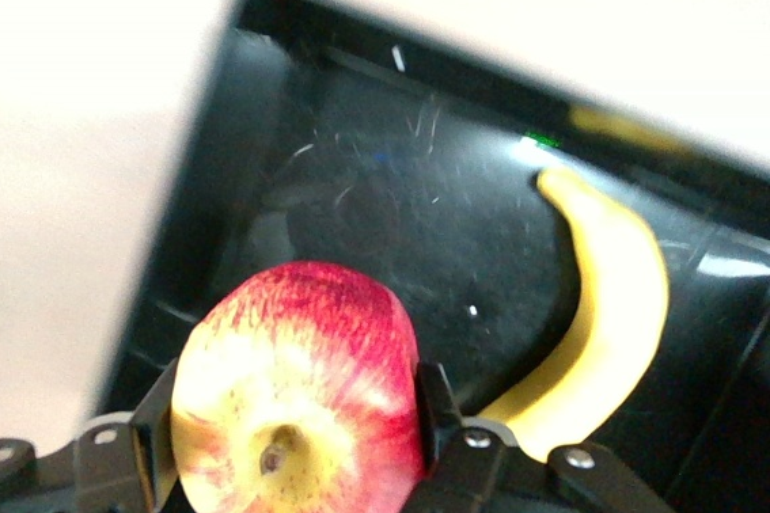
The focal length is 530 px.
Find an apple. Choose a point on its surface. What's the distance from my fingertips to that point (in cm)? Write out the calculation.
Where the fingertips would meet: at (306, 402), depth ≈ 16.4 cm
Apple: at (298, 428), depth ≈ 11.7 cm
Forward = object depth - fingertip depth = 11.7 - 16.4 = -4.7 cm
Right of the fingertips ≈ 0.1 cm
Down from the fingertips ≈ -1.2 cm
Total distance = sqrt(forward^2 + right^2 + down^2) = sqrt((-4.7)^2 + 0.1^2 + (-1.2)^2) = 4.9 cm
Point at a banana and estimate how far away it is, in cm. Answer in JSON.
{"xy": [566, 398], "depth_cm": 26.9}
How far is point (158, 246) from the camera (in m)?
0.216
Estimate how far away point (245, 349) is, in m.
0.120
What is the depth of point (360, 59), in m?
0.288
